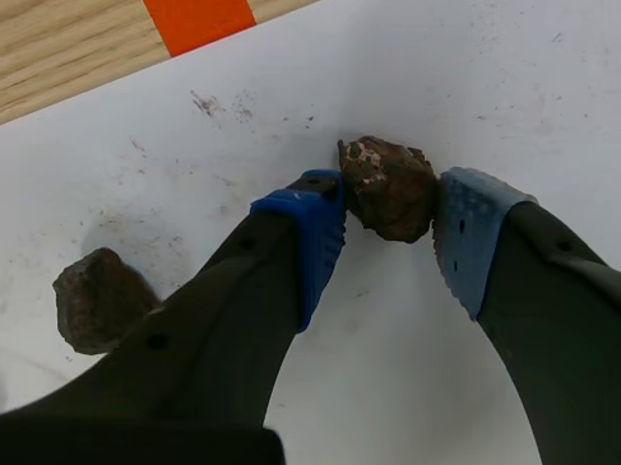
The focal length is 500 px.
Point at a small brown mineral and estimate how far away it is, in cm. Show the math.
Position in the image: (387, 187)
Endpoints: (344, 189), (438, 189)
Apparent size = 438 - 344 = 94 px
Actual size ≈ 2.4 cm
Distance = focal length * actual size / apparent size = 500 * 2.4 / 94 = 12.8 cm
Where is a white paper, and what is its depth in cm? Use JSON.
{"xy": [598, 46], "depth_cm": 10.7}
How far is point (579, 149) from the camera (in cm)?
11.8
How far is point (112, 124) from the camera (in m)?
0.114
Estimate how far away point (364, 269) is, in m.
0.134
